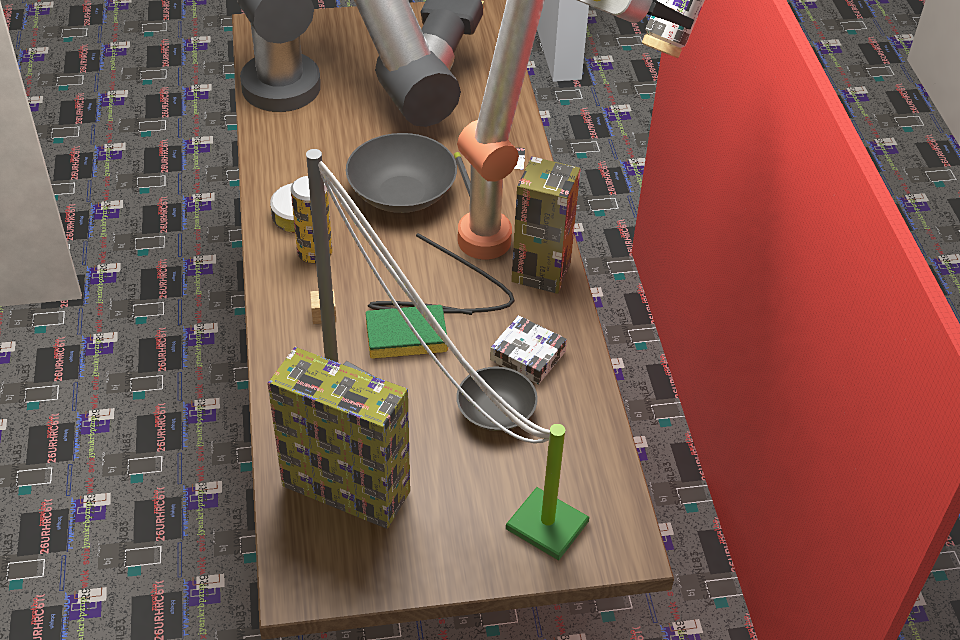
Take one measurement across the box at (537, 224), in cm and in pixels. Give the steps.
Real span ≈ 8.3 cm
Endpoints: (515, 222), (573, 228)
Span in the image = √((573 − 515)² + (228 − 222)²) = 58 px
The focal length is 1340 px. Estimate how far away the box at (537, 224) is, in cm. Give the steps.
Depth = focal length × real span / span in the image = 1340 × 8.3 / 58 = 191.8 cm
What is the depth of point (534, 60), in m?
3.560
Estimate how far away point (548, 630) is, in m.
2.402
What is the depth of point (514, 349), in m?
1.861
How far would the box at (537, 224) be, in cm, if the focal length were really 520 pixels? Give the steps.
Depth = focal length × real span / span in the image = 520 × 8.3 / 58 = 74.4 cm
